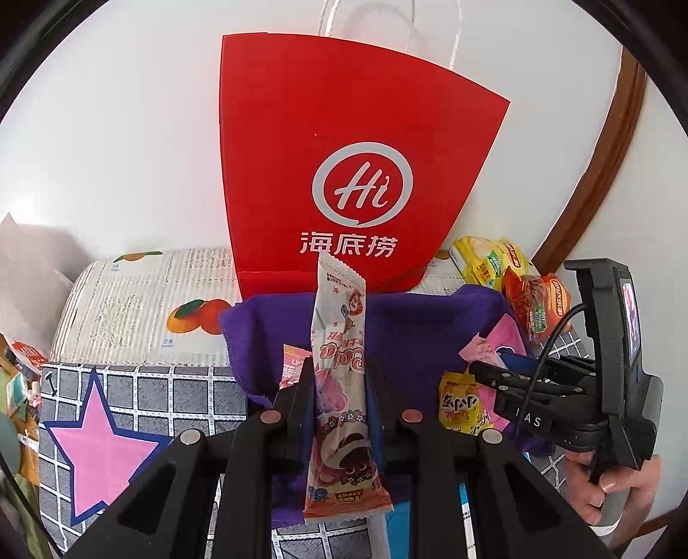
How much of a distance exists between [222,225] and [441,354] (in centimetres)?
32.9

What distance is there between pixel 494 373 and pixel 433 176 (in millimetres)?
172

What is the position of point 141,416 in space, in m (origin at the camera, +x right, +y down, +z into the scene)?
(-0.193, 0.115, 0.185)

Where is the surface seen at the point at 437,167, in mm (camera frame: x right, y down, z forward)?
(84, -112, 193)

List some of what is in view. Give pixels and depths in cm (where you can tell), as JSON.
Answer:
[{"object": "long white-and-pink snack bar packet", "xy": [342, 379], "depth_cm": 10.2}, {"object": "yellow packet", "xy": [462, 406], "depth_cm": 21.2}, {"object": "purple cloth", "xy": [413, 318], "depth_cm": 30.3}, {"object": "pink star", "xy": [103, 447]}, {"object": "red paper bag", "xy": [344, 172], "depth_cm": 18.8}]

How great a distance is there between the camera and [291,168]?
0.18m

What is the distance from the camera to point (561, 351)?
1.106 ft

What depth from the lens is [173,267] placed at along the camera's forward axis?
30.8 centimetres

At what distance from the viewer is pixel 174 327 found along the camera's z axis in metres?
0.26

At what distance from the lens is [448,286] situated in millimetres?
383

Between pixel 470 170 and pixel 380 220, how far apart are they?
0.327ft

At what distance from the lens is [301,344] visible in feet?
0.88

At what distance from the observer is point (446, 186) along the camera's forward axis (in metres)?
0.21

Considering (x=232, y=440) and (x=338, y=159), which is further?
(x=338, y=159)

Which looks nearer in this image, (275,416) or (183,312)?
(275,416)

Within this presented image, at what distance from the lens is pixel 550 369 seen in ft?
0.56

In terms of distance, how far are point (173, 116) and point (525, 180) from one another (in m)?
0.55

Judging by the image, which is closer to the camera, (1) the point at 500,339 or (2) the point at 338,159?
(2) the point at 338,159
